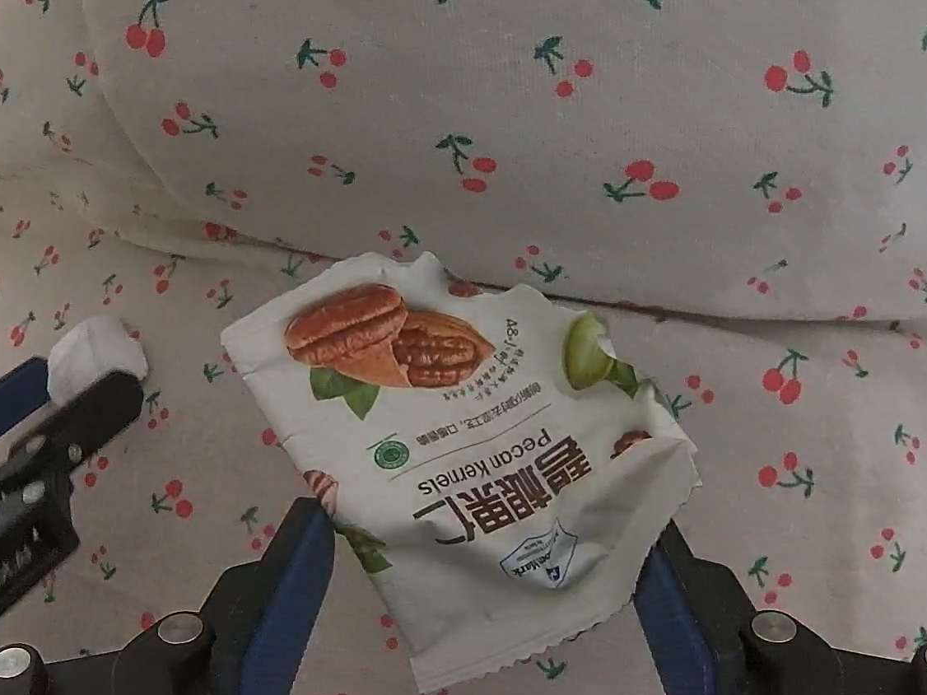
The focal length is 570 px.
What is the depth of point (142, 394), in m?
0.175
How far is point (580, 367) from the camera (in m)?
0.111
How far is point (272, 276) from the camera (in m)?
0.190
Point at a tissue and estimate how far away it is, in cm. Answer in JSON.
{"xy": [95, 350], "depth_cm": 17.1}
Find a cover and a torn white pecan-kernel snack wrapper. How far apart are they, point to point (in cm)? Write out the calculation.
Cover: pixel (561, 77), depth: about 10.9 cm
Torn white pecan-kernel snack wrapper: pixel (469, 448), depth: about 10.2 cm
Offset in the image plane: about 7.6 cm
Depth offset = 10.9 - 10.2 = 0.7 cm
Straight-line distance = sqrt(offset in the image plane^2 + depth offset^2) = sqrt(7.6^2 + 0.7^2) = 7.6 cm
